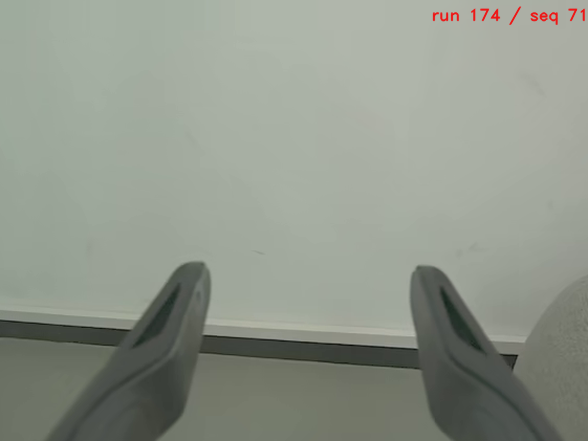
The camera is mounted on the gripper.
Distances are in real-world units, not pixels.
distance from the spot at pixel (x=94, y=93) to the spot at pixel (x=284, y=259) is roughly 13 in
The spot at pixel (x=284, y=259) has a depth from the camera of 30 in.
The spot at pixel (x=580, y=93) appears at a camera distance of 22 in.
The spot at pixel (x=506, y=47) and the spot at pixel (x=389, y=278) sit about 13 in from each other.
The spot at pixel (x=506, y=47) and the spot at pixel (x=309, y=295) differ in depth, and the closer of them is the spot at pixel (x=506, y=47).
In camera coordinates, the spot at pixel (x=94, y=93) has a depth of 28 in.
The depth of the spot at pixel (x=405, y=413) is 28 in.
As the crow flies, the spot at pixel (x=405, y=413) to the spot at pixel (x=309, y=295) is 9 in.
